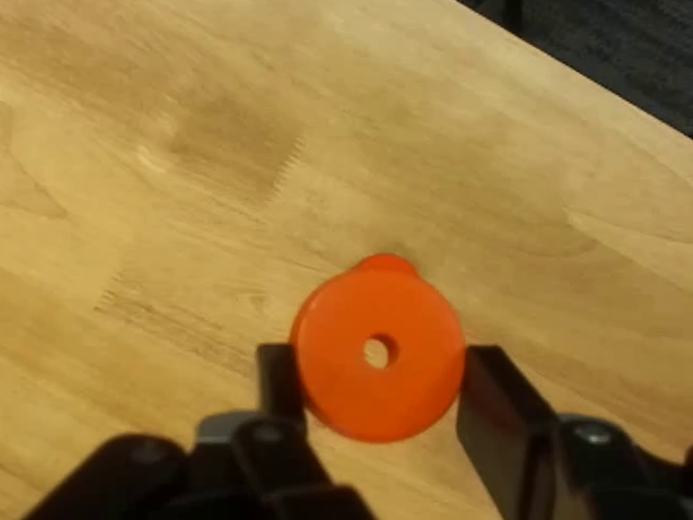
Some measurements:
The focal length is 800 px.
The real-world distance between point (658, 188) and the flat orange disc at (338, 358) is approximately 13.2 in.
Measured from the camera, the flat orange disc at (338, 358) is 6.4 in away.
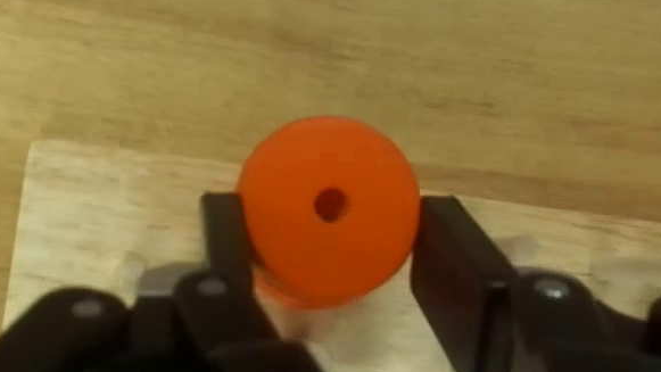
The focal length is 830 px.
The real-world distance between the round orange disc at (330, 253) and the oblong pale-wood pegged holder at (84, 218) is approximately 2.6 in.
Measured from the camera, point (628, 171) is 9.4 in away.
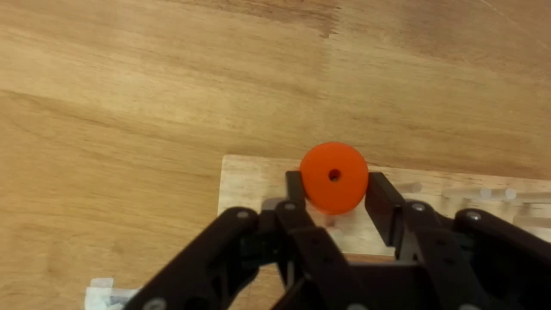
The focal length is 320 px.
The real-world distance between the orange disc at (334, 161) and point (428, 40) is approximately 5.2 in.
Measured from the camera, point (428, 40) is 8.8 in away.
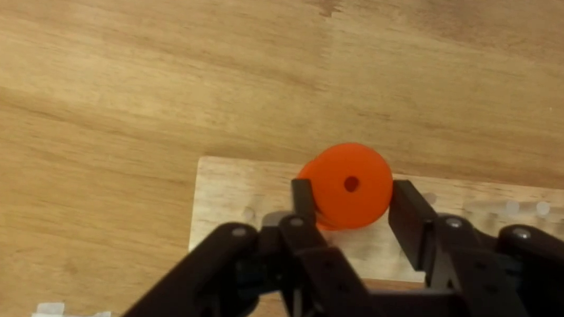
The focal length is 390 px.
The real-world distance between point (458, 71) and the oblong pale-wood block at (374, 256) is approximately 4.6 in.
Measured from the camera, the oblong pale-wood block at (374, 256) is 7.8 in away.
